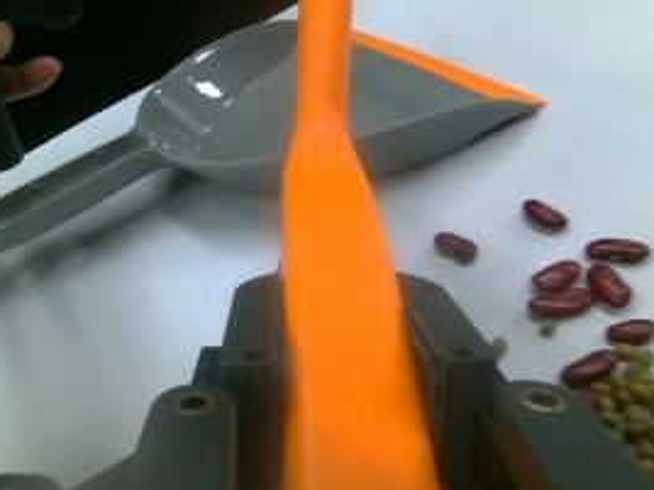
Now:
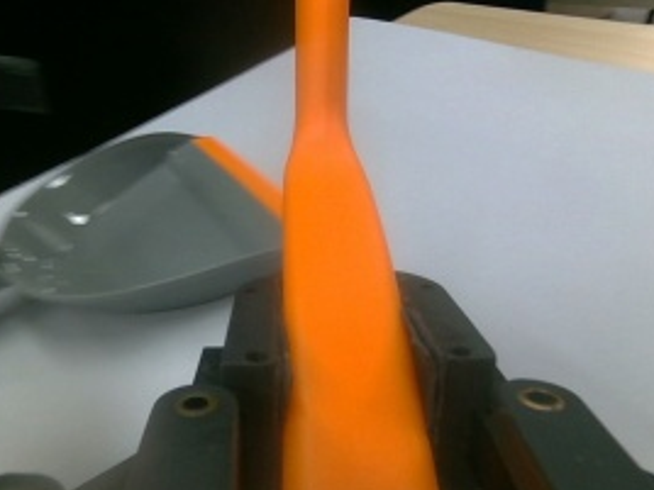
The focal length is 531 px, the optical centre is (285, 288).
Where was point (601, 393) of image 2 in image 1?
out of view
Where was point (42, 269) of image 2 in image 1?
[184, 155]
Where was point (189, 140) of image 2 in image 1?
hidden
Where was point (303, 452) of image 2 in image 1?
moved
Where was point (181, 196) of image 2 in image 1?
hidden
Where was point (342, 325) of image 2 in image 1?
moved
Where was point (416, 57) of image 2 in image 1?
out of view
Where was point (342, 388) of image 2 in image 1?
moved
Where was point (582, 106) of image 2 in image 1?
out of view
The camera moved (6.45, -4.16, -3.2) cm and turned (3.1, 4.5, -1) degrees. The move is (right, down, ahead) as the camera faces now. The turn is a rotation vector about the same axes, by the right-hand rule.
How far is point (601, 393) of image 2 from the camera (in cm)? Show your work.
In image 1: out of view, so can't triangulate
Depth by eye ≈ 17.0 cm
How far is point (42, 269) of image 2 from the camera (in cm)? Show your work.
In image 1: (184, 155)
Lens distortion: small
Corrected for the turn = (184, 155) rotated by (-3.1, -4.5, 1) degrees = (144, 181)
Parallax in x = 144 - 42 = 102 px
Pixels from centre = 144 - 285 = -141 px
Depth = (focal length × move right - pixels from centre × move ahead) / parallax = (531 × 6.45 - (-141) × (-3.2)) / 102 = (3424.95 - 451.2) / 102 = 2973.75 / 102 = 29.2 cm
